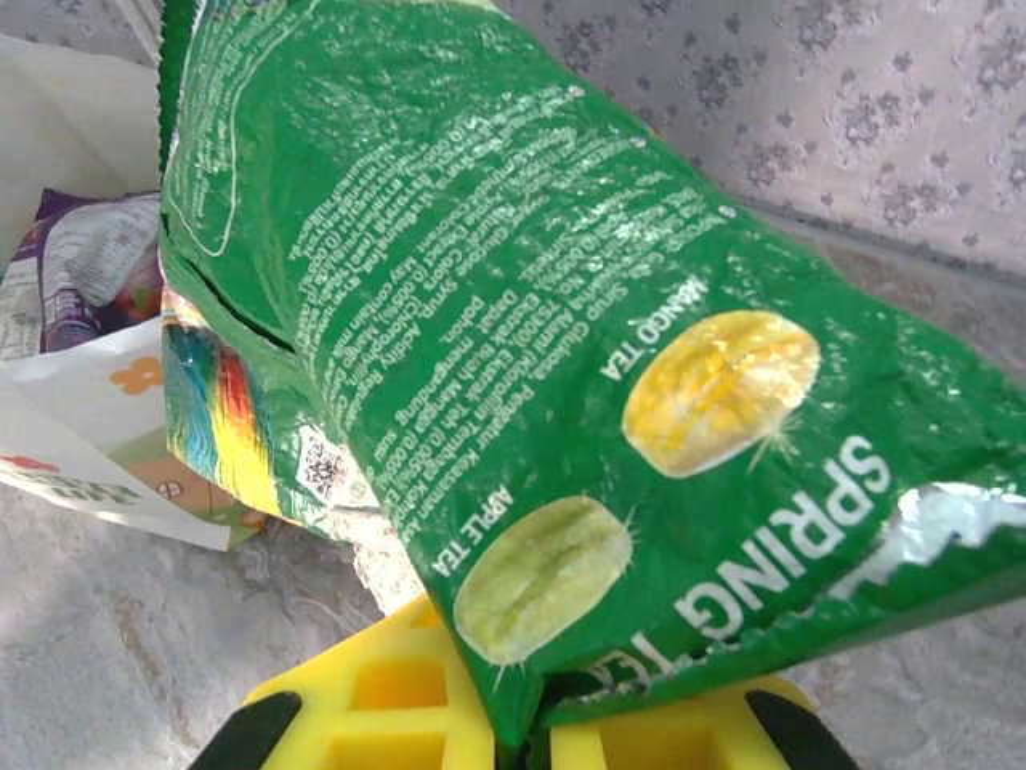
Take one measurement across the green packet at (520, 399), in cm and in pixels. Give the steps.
True span ≈ 5.3 cm
Edges: (409, 554), (688, 166)
Span in pixels = √((688 − 409)² + (554 − 166)²) = 478 px
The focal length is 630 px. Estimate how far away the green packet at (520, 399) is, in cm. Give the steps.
Distance from the camera = focal length × true span / span in pixels = 630 × 5.3 / 478 = 7.0 cm
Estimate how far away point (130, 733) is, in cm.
39.3
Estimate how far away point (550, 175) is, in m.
0.070
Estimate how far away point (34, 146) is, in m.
0.345
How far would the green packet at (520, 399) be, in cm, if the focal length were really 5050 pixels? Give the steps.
Distance from the camera = focal length × true span / span in pixels = 5050 × 5.3 / 478 = 56.0 cm
